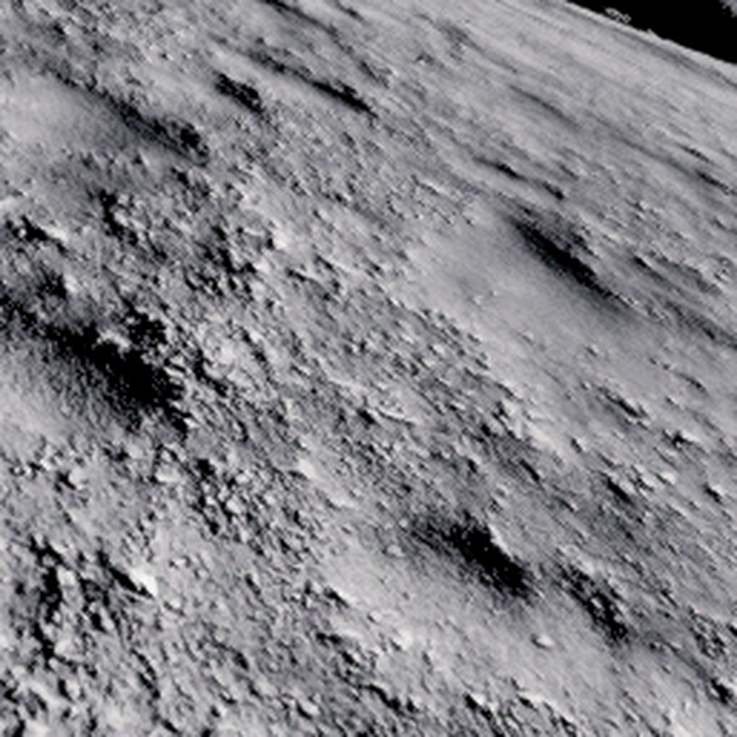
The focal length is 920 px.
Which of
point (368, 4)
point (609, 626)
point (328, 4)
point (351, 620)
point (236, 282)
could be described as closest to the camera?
point (351, 620)

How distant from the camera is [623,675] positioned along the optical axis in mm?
2887

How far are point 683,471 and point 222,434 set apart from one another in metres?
1.97

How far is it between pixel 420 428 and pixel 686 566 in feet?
3.46

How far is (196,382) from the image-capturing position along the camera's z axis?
10.9 feet

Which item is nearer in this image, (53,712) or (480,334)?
(53,712)

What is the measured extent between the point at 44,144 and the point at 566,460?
2.81 meters

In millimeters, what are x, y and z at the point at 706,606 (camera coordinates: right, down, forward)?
(1148, 764, 3288)

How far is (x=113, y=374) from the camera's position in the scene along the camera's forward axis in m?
3.21

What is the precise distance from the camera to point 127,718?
7.37 ft

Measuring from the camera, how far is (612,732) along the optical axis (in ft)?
8.83

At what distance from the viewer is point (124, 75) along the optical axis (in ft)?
18.0

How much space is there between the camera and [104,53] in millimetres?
5714

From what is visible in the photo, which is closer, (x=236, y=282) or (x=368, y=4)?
(x=236, y=282)

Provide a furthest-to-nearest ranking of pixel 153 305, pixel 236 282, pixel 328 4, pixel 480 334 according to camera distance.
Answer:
pixel 328 4 > pixel 480 334 > pixel 236 282 > pixel 153 305

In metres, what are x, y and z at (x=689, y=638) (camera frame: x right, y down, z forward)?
(1.03, 0.82, 3.13)

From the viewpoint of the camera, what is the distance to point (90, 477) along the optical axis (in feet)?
9.17

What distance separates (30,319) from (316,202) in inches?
79.3

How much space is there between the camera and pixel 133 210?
4154 mm

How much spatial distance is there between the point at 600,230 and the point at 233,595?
171 inches

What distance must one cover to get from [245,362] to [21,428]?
0.88 meters

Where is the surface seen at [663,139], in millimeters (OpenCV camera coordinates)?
(3289, -2533, 9712)

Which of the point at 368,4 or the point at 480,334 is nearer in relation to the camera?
the point at 480,334
